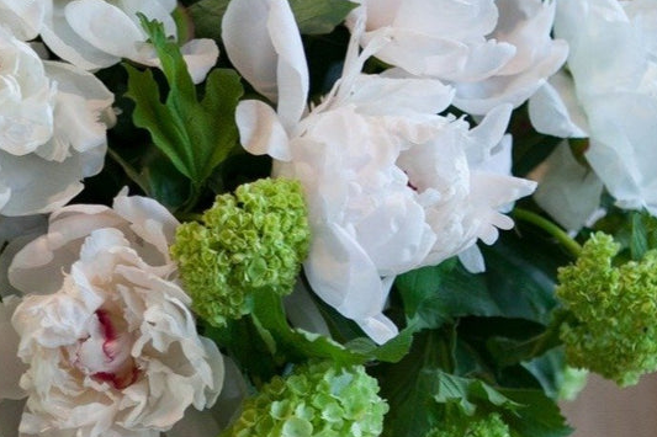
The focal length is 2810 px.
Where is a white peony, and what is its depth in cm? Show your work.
Location: (370, 163)
Edge pixels: (227, 11), (475, 270)
Size in pixels = √((475 − 227)² + (270 − 11)²) = 359 px
True size ≈ 12.2 cm
Depth = focal length × true size / size in pixels = 2810 × 12.2 / 359 = 95.5 cm
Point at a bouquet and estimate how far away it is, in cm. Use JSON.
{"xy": [94, 172], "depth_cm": 99.3}
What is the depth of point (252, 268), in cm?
93.9
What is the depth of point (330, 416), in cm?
95.4
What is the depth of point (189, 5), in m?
1.039
